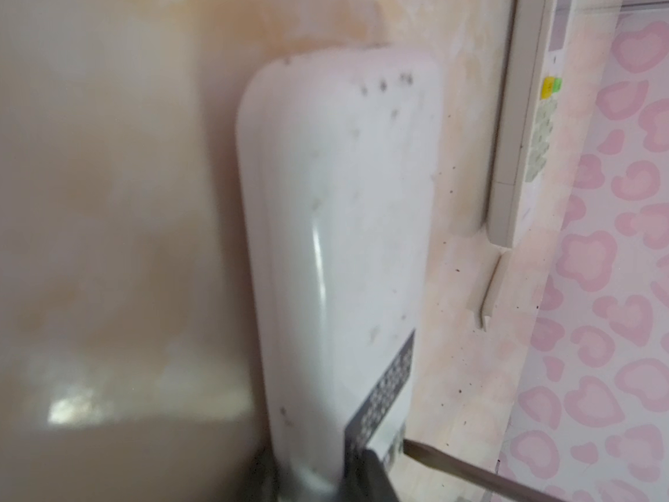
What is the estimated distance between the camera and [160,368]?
0.210 ft

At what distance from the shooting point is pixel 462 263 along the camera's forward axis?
0.203 meters

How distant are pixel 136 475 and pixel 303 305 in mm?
40

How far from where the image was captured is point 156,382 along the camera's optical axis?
6.4 cm

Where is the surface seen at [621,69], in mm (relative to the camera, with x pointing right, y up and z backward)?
(446, 265, -636)

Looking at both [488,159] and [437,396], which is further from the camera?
[437,396]

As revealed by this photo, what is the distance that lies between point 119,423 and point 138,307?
0.018 m

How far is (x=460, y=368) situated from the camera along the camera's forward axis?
0.256 metres

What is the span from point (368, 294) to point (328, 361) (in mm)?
14

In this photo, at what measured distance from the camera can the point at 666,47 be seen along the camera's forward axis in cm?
61.0

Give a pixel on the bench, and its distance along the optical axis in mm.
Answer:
(65, 408), 52 mm

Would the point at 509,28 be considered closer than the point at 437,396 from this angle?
Yes

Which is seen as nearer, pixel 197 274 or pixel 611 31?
pixel 197 274

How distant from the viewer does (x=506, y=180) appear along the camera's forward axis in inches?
7.83

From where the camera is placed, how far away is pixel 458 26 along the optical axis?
0.133 m

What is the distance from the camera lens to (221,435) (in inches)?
3.18

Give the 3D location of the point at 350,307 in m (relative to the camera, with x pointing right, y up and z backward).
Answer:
(0.003, -0.010, -0.071)

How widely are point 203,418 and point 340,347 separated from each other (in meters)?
0.030
